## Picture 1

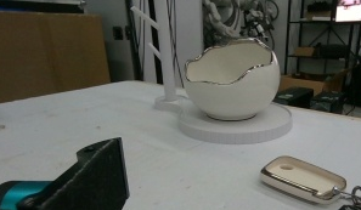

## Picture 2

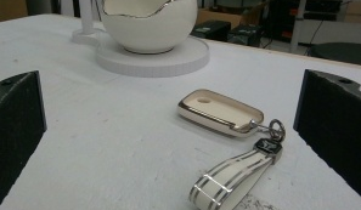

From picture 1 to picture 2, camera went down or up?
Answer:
Down
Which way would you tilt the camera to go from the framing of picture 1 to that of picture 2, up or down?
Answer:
Down
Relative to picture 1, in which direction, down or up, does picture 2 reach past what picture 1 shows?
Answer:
Down
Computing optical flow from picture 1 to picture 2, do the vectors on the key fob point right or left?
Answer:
Left
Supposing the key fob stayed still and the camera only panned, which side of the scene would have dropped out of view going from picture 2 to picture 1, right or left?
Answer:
Right
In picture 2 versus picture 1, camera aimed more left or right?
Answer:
Right
